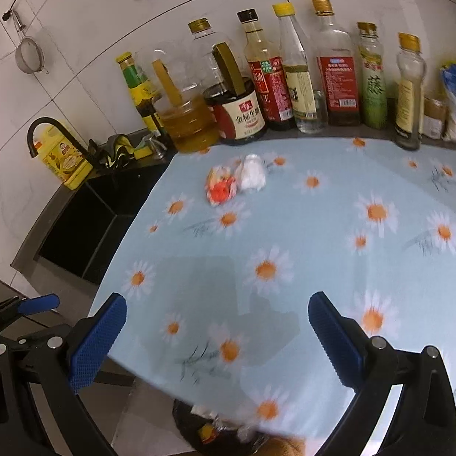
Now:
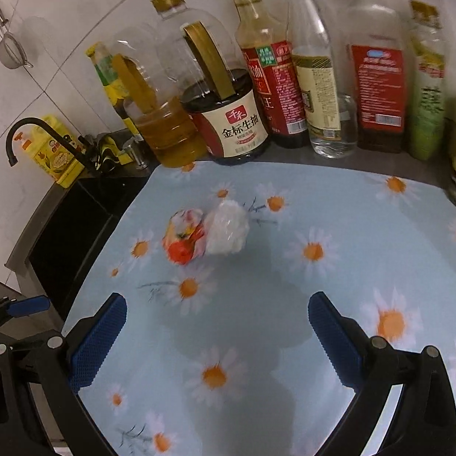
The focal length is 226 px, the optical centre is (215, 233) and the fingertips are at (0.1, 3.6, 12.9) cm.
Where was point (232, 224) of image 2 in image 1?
[258, 167]
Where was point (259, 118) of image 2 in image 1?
[259, 110]
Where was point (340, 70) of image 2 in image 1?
[313, 74]
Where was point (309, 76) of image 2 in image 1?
[295, 78]
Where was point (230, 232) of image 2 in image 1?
[257, 172]
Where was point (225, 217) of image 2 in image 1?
[253, 162]
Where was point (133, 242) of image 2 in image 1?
[167, 204]
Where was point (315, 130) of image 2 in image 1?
[300, 113]
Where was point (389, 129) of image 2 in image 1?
[349, 109]
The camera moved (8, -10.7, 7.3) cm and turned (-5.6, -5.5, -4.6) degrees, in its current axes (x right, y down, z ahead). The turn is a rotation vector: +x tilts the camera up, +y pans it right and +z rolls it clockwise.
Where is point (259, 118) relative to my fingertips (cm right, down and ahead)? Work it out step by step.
Match in image 1: (259, 110)
Lens distortion: too large to triangulate
Depth ≈ 26.6 cm
Right of the camera ≈ 5.8 cm
Down from the camera ≈ -15.2 cm
From the fingertips = (right, down, depth) - fingertips = (5.8, -15.2, 26.6) - (0.1, 3.6, 12.9) = (5.7, -18.8, 13.7) cm
Is that point where the fingertips would close? no
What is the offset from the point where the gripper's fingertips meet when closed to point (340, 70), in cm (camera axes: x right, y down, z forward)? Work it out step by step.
Match in image 1: (313, 74)
Lens distortion: too large to triangulate
Depth ≈ 16.0 cm
Right of the camera ≈ 12.9 cm
Down from the camera ≈ -16.9 cm
From the fingertips = (right, down, depth) - fingertips = (12.9, -16.9, 16.0) - (0.1, 3.6, 12.9) = (12.8, -20.5, 3.1) cm
Is that point where the fingertips would close? no
